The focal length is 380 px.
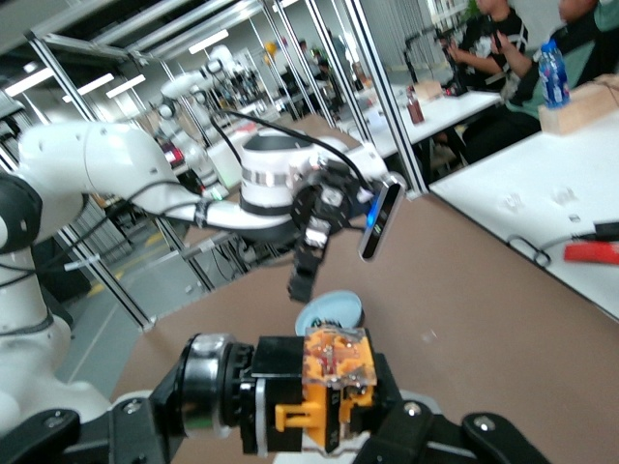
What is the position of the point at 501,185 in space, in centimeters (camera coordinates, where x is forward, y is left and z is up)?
(117.4, -59.8, 15.3)

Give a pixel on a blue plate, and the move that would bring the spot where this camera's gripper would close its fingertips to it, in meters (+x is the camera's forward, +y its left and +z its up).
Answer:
[329,311], offset (0.818, -0.056, -0.145)

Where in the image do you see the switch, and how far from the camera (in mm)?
[325, 391], 119 mm

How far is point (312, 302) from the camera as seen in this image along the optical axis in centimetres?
108.0

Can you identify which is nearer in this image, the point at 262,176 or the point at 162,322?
the point at 262,176

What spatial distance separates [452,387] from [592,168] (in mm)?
794

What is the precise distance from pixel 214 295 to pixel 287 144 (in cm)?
102.8

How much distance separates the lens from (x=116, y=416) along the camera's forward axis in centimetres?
10.8

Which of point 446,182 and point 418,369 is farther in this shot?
point 446,182

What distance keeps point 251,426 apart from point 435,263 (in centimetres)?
93.1

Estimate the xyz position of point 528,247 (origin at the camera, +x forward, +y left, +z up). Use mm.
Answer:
(882, -514, -34)

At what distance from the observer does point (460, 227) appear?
1075mm

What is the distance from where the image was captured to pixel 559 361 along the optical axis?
0.620 metres

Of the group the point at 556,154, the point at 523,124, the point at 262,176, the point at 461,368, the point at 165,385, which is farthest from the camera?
the point at 523,124

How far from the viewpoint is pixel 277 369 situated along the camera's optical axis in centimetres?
12.2

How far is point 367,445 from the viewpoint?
9.1 cm

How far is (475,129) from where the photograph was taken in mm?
2256

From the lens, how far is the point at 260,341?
0.454 ft

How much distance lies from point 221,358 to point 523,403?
629 millimetres
